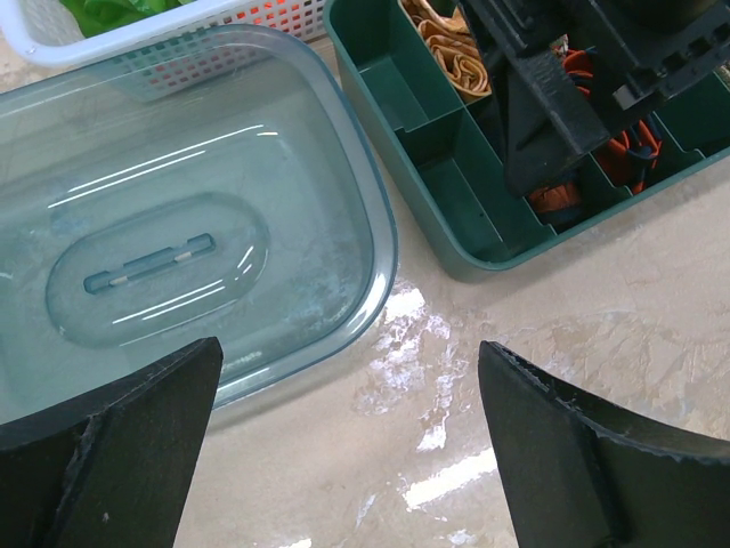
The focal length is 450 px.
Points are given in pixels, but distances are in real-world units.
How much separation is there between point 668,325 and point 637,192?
0.370 feet

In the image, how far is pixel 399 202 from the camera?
0.364 metres

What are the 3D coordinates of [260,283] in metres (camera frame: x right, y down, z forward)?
(-0.089, 0.005, 0.353)

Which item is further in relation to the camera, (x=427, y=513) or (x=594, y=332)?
(x=594, y=332)

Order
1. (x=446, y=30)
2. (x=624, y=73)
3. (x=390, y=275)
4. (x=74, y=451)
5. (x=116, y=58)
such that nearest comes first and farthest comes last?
(x=74, y=451) < (x=624, y=73) < (x=390, y=275) < (x=116, y=58) < (x=446, y=30)

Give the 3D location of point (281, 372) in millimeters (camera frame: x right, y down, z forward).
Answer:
(-54, 56, 262)

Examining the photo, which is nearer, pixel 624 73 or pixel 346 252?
pixel 624 73

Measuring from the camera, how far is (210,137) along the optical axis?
1.252 ft

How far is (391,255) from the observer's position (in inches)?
10.91

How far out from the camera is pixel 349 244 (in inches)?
14.17

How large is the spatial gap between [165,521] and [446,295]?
0.271 metres

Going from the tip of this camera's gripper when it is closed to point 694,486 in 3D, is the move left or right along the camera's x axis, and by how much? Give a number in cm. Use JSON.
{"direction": "right", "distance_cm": 4.5}

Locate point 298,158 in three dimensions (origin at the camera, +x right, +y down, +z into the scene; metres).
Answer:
(-0.063, -0.101, 0.377)

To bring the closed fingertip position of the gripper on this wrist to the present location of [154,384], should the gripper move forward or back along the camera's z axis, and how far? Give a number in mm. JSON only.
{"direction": "back", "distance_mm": 46}

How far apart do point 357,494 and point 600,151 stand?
29.7 centimetres

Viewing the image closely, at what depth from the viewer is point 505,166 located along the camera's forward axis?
258 mm

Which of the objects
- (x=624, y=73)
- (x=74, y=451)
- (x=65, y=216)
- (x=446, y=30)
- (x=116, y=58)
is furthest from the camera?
(x=65, y=216)

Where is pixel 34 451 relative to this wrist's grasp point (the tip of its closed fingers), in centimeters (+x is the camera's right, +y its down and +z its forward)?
(-4.2, 0.2, -8.3)

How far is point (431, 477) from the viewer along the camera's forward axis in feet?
1.053

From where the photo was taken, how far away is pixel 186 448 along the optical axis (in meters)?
0.120

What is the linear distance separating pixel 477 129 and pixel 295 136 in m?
0.157

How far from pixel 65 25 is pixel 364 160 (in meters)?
0.262

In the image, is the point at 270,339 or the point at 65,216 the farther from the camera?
the point at 65,216

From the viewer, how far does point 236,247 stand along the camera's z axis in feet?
1.179

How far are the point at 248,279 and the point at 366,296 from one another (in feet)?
0.410

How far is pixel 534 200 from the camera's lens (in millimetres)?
313

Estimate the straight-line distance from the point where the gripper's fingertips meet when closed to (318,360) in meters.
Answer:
0.119
